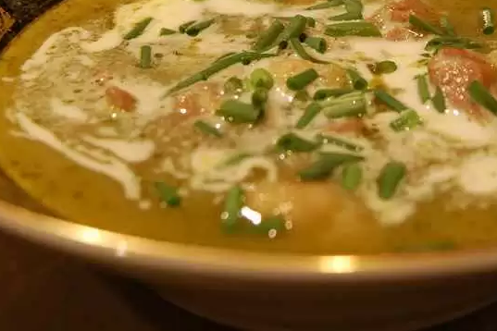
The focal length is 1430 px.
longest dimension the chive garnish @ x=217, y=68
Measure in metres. 0.027 m
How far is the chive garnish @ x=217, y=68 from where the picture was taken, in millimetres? 344 mm
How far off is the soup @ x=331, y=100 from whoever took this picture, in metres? 0.329 m
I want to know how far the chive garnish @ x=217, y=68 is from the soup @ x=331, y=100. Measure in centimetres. 3.2 cm
